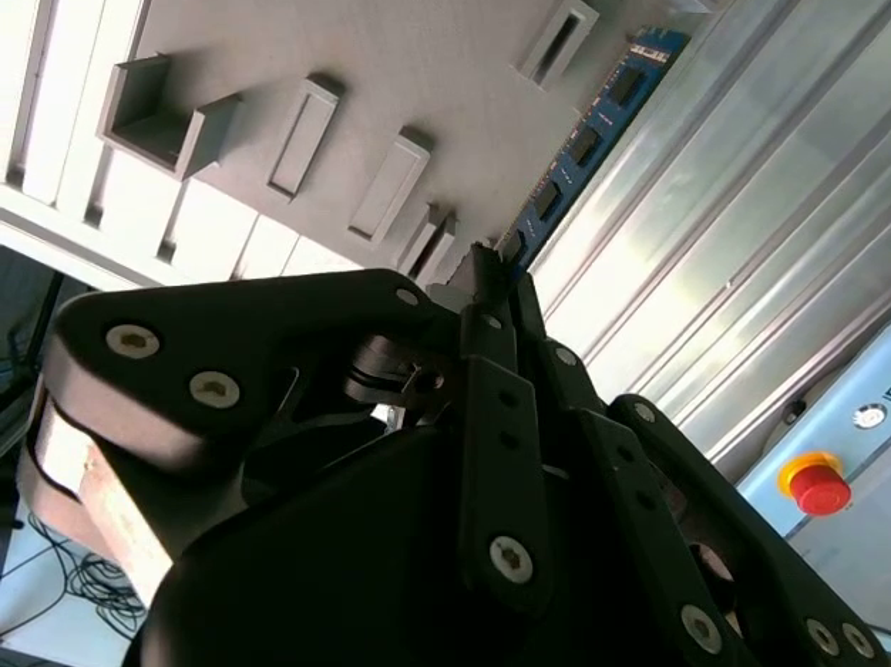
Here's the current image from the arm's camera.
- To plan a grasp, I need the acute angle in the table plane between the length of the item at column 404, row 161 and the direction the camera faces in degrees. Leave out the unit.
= 30
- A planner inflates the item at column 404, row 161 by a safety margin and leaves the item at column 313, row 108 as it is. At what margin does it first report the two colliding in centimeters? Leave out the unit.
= 2.8
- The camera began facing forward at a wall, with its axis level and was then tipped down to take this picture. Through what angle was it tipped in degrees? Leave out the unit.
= 59
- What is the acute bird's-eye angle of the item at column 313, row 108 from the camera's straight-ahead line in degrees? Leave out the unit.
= 30
